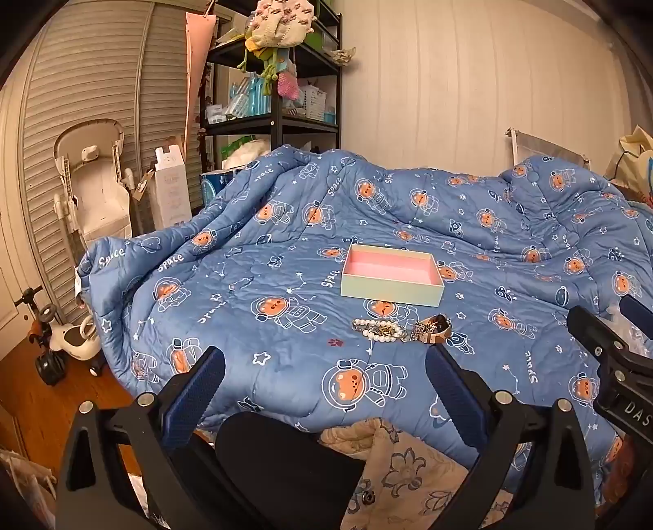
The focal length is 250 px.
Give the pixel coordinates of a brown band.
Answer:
[438,326]

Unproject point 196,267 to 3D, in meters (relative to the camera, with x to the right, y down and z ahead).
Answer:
(-0.310, -0.017, 0.545)

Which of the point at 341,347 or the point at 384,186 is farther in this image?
the point at 384,186

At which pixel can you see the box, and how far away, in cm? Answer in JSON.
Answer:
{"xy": [392, 292], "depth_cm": 45.4}

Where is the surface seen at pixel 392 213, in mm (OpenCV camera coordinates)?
(216, -199, 782)

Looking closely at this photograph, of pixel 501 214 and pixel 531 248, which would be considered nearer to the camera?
pixel 531 248

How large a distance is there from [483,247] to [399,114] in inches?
44.25

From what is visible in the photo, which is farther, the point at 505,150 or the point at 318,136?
the point at 318,136

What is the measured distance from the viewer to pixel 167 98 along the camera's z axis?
1.208m

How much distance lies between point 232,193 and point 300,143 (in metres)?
1.155

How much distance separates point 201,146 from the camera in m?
1.052

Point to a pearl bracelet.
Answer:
[378,329]

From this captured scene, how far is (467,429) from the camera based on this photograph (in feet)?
0.204

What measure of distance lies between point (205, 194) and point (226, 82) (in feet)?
5.285

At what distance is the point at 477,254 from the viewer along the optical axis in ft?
2.195

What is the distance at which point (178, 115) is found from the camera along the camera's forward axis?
136.2cm

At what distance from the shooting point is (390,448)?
0.189 m

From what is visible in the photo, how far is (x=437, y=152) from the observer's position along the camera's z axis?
4.384ft

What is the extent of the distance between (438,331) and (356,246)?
11.41 inches

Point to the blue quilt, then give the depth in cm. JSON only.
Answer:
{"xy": [286, 228], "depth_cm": 69.9}

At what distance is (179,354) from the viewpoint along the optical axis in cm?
34.4
